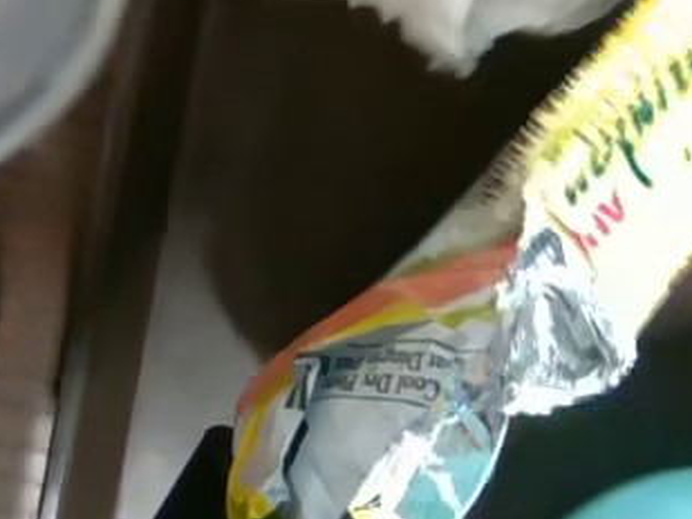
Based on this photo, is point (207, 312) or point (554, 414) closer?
point (207, 312)

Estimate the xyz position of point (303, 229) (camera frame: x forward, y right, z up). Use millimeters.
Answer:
(150, -9, 6)

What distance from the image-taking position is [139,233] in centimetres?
14.1

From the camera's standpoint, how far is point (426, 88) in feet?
0.500

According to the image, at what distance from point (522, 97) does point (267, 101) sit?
54 millimetres

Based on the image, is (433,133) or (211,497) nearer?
(211,497)

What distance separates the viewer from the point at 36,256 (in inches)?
5.40

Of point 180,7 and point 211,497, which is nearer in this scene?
point 211,497

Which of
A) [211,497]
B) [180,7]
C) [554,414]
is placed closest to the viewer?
[211,497]

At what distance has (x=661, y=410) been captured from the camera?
0.175 m

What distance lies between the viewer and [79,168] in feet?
0.449

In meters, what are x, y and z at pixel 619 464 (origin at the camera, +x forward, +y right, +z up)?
(0.174, 0.060, -0.045)

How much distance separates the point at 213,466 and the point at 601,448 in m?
0.117

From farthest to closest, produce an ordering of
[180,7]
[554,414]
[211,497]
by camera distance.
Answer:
[554,414]
[180,7]
[211,497]

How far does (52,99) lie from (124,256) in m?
0.034

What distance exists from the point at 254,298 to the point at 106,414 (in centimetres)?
3.8

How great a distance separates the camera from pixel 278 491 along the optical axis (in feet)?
0.245

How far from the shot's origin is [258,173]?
5.74 inches

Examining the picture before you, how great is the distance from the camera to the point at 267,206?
14.7 centimetres

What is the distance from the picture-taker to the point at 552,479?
17.0 cm

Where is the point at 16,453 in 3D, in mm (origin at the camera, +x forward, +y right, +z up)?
(141, -66, -39)

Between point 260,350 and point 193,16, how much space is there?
69 mm
